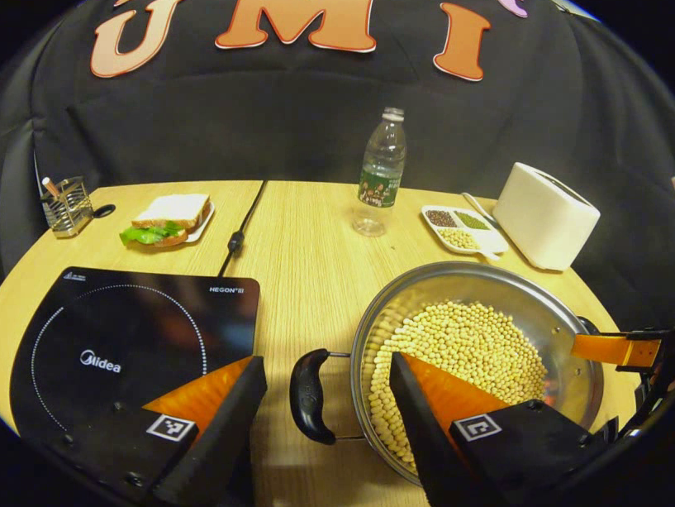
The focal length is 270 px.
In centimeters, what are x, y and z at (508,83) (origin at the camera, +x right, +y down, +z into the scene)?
(44.8, -48.5, 42.8)

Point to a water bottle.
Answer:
(380,170)

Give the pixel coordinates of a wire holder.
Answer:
[66,206]

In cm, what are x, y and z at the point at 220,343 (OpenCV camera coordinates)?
(-9.5, 8.4, 19.0)

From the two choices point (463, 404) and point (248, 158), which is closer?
point (463, 404)

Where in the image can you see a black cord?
(238,229)

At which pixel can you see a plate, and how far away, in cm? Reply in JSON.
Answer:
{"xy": [201, 227], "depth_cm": 37.8}

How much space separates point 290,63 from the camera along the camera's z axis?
40.0cm

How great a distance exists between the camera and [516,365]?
0.221m

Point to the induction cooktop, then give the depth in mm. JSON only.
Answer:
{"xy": [126, 336], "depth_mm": 169}

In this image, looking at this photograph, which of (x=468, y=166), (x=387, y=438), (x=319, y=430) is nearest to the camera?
(x=319, y=430)

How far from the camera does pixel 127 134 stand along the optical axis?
0.443 m

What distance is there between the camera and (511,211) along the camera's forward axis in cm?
47.4

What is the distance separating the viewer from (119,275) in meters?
0.225

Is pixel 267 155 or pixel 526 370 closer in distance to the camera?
pixel 526 370

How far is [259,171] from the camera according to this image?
1.912 ft

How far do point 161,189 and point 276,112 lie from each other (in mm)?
336

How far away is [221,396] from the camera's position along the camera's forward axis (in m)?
0.095

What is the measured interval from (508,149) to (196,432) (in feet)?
2.767

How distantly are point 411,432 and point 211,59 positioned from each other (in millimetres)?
677

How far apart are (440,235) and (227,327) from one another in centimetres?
36.8

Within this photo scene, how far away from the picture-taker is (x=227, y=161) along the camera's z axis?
55.1 centimetres
